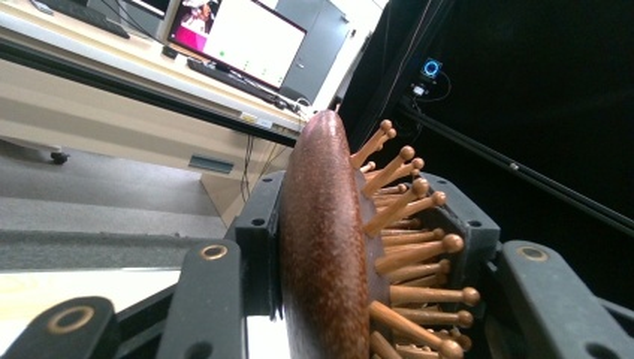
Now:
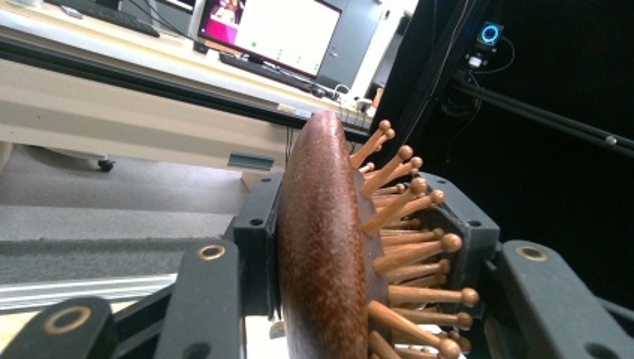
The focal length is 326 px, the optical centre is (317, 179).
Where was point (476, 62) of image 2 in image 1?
[419, 90]
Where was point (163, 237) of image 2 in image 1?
[117, 232]
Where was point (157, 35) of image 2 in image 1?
[127, 36]
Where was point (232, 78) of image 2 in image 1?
[198, 84]
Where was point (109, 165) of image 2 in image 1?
[63, 158]
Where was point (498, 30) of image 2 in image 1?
[438, 66]
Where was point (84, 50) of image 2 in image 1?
[53, 46]
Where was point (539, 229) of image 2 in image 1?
hidden
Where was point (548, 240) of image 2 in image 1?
hidden
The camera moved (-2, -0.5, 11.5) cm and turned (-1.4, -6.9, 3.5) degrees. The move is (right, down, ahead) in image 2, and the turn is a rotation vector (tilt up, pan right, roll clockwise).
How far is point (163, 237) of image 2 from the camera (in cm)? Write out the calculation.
Match in image 1: (117, 232)
Lens distortion: small
Corrected for the turn = (117, 232) rotated by (1.4, 6.9, -3.5) degrees = (171, 231)
Shift in x = 171 - 163 = 8 px, too small to triangulate
Depth ≈ 137.5 cm
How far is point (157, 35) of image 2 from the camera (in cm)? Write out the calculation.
Match in image 1: (127, 36)
Lens distortion: small
Corrected for the turn = (127, 36) rotated by (1.4, 6.9, -3.5) degrees = (167, 46)
Shift in y = 46 - 35 = 11 px
Pixels from centre = 46 - 179 = -133 px
Depth = (focal length × move down - pixels from centre × move ahead) / shift = (326 × (-0.5) - (-133) × 11.5) / 11 = (-163 - (-1529.5)) / 11 = 1366.5 / 11 = 124.2 cm
